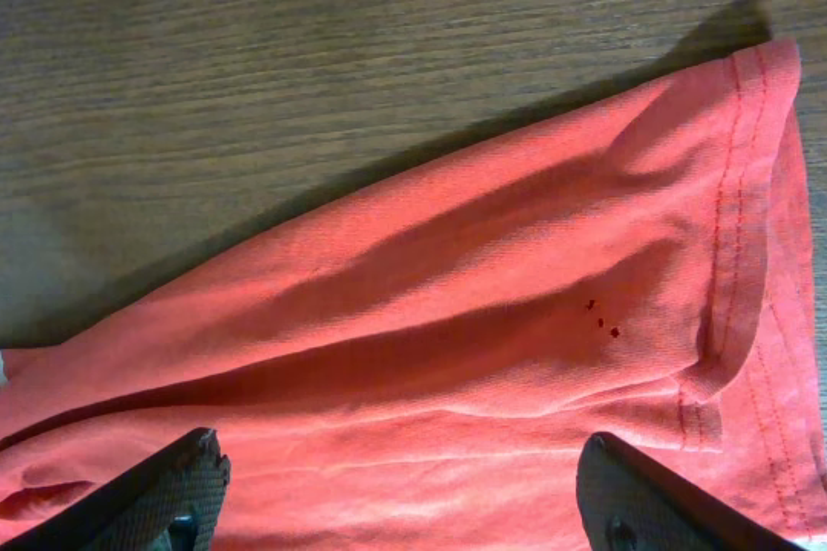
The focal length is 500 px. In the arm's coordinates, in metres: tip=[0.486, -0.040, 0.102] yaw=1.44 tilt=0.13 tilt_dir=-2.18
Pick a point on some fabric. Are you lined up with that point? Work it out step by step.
Fabric: pixel (549, 293)
Spot straight below the gripper: (431, 276)
Gap right in the image ≈ 0.043 m
Gap up in the image ≈ -0.007 m
Image right, in the arm's axes = (cos(yaw), sin(yaw)) = (cos(1.44), sin(1.44)) = (0.130, 0.991)
Image up, in the arm's axes = (-sin(yaw), cos(yaw)) = (-0.991, 0.130)
Move = gap right · image right + gap up · image up = 0.043 · (0.130, 0.991) + (-0.007) · (-0.991, 0.130) = (0.013, 0.042) m
Goal = tip + move = (0.486, -0.040) + (0.013, 0.042) = (0.499, 0.002) m
Distance to move = √(0.013² + 0.042²) = 0.044 m
Lined up (within 0.02 m)? 0.044 ≥ 0.02, so no
